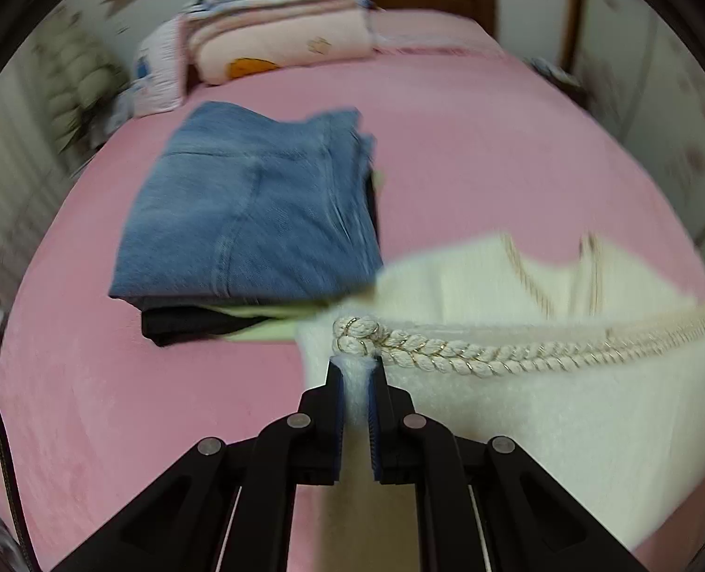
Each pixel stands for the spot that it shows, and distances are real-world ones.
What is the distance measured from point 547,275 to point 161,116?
110.6 cm

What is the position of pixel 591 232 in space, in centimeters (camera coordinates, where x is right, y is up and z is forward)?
(33.2, 7.7, 29.3)

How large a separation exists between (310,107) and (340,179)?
402 millimetres

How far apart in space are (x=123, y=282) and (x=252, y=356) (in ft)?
0.44

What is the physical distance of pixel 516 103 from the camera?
1.744ft

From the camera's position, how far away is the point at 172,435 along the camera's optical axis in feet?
0.64

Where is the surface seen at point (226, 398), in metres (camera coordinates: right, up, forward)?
(-0.107, -0.095, 0.215)

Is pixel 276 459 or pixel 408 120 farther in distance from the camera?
pixel 408 120

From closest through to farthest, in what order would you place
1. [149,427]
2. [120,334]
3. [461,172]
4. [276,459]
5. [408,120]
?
1. [276,459]
2. [149,427]
3. [120,334]
4. [461,172]
5. [408,120]

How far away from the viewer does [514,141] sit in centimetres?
41.9

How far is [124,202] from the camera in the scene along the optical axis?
41.4 centimetres

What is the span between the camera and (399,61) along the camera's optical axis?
29.06 inches

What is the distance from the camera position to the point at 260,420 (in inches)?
8.06

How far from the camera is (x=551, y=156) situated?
0.39 m

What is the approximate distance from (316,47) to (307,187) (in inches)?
32.24

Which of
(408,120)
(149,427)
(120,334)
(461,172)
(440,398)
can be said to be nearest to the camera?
(440,398)

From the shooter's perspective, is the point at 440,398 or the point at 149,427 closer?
the point at 440,398

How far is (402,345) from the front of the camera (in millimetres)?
139

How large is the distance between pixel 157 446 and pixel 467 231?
0.39 meters

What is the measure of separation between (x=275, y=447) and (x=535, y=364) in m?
0.14

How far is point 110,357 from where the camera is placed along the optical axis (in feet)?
0.79

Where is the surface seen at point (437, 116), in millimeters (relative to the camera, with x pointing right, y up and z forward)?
(165, 328, 470)

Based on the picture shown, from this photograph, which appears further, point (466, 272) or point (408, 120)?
point (408, 120)
